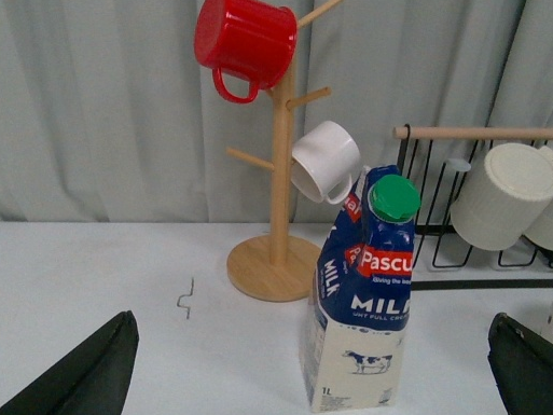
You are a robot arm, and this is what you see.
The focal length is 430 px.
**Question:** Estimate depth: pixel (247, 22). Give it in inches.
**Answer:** 13.9 inches.

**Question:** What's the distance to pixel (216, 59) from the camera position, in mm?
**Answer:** 362 millimeters.

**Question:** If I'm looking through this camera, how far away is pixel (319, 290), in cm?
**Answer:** 33.9 centimeters.

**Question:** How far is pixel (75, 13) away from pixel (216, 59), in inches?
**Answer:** 7.7 inches.

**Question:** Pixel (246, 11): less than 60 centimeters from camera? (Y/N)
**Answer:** Y.

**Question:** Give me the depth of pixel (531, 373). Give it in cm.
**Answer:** 8.5 centimeters.

